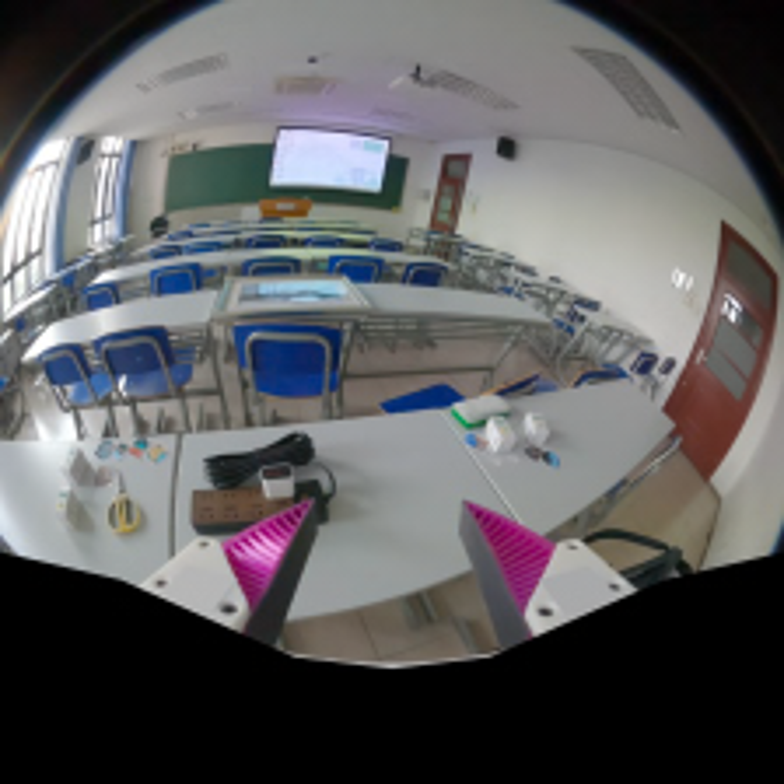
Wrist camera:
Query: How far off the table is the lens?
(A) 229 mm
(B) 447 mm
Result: (B) 447 mm
